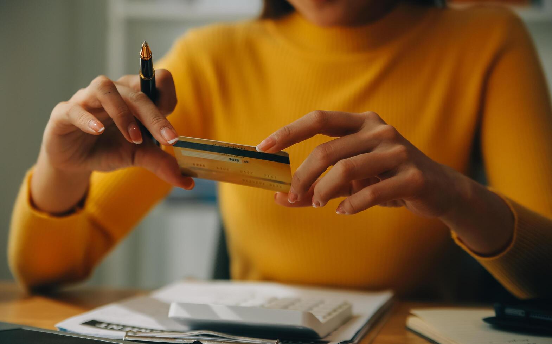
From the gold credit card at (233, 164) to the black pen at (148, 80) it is 0.089 m.
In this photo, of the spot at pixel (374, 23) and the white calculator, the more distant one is the spot at pixel (374, 23).
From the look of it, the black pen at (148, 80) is 0.508 m from the camera.
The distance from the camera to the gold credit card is 0.490 m.
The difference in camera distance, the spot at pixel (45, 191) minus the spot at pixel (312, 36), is -0.133 m.
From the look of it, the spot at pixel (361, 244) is 0.710 m from the camera.
